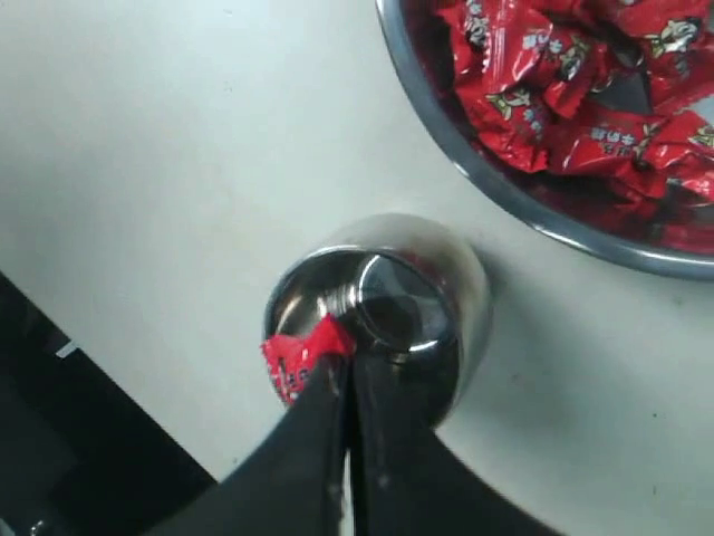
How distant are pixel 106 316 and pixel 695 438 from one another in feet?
0.941

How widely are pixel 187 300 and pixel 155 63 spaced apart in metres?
0.119

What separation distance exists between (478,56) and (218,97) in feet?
0.417

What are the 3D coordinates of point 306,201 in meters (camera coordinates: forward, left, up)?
(0.255, 0.023, 0.021)

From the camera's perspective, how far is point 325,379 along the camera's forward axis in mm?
101

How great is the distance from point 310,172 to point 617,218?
5.06 inches

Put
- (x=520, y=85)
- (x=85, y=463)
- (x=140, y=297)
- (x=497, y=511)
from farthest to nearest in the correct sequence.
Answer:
(x=85, y=463)
(x=140, y=297)
(x=520, y=85)
(x=497, y=511)

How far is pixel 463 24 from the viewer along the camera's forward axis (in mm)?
195

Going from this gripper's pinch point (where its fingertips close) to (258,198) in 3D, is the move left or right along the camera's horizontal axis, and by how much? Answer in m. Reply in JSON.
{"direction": "left", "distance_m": 0.046}

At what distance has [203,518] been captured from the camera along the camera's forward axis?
6.0cm

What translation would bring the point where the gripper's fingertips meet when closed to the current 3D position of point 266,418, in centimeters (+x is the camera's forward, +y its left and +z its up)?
(16.2, 4.5, -5.6)

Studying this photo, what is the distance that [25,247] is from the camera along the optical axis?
1.045 feet

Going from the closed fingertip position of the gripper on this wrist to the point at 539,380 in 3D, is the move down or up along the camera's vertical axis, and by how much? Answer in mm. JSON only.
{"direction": "down", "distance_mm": 24}

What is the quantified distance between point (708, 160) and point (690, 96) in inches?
0.99

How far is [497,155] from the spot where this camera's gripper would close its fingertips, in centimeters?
10.9

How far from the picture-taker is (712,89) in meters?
0.191

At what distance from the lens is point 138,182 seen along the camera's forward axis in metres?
0.285

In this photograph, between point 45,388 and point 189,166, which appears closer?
point 189,166

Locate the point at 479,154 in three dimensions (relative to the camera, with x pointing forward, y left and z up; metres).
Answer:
(0.192, -0.043, 0.032)

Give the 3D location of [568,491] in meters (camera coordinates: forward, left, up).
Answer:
(0.236, -0.091, -0.104)

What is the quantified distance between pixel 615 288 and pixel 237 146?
0.579 feet

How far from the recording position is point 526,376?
0.234 meters

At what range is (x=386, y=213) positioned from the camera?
0.773 feet

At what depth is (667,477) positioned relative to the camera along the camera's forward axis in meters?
0.222

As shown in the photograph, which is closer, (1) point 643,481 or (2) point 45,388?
(1) point 643,481

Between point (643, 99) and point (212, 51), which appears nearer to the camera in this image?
point (643, 99)

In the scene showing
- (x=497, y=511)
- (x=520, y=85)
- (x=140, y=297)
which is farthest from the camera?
(x=140, y=297)
